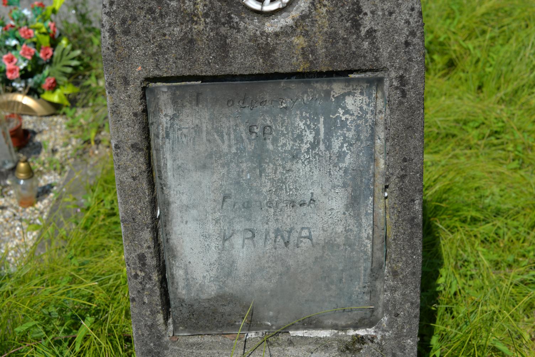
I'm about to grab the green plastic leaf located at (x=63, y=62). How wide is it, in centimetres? approximately 7.7 centimetres
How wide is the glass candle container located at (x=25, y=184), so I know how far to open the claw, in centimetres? approximately 6.0 centimetres
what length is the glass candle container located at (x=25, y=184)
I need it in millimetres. approximately 123 millimetres
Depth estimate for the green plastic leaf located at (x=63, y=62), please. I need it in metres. approximately 2.158 metres
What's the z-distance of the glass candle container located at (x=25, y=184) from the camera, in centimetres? approximately 182.5 centimetres
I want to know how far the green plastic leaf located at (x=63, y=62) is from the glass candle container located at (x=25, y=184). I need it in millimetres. approximately 480 millimetres
